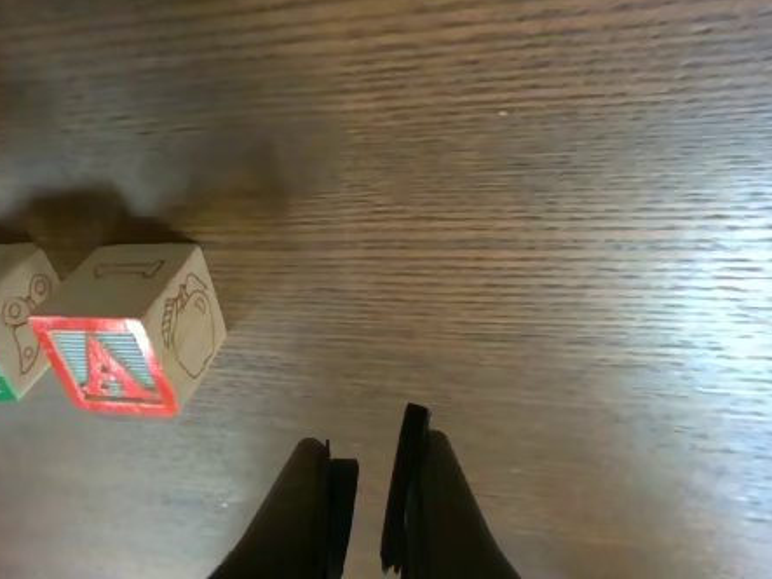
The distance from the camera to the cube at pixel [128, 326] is 12 cm.
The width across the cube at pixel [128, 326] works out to 5 cm.
